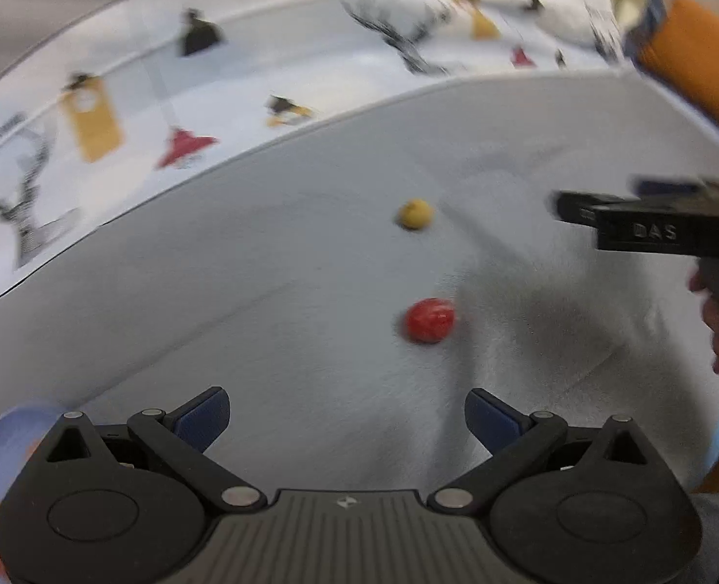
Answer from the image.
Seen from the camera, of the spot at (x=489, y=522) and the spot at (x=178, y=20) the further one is the spot at (x=178, y=20).
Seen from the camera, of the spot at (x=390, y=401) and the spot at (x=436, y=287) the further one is the spot at (x=436, y=287).
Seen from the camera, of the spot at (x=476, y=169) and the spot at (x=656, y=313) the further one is the spot at (x=476, y=169).
